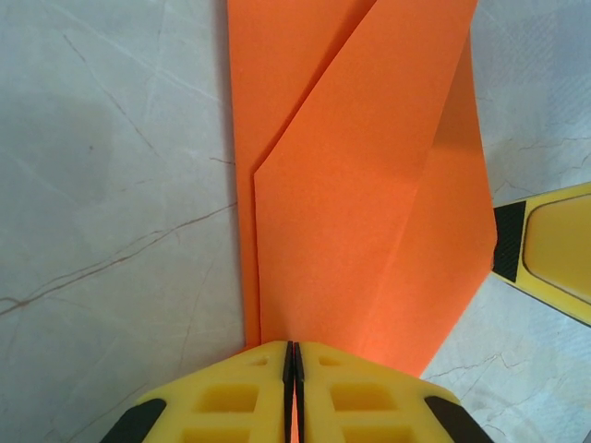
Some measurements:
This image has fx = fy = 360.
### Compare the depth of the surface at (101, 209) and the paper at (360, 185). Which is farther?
The paper at (360, 185).

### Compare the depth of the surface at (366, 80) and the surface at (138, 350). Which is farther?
The surface at (366, 80).

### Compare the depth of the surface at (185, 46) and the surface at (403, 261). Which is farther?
The surface at (403, 261).

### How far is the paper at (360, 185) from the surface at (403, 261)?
About 3.3 cm.

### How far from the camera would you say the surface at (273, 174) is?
About 8.3 cm.

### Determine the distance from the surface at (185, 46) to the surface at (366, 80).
About 4.7 cm.

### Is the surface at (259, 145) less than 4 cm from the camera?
Nope.

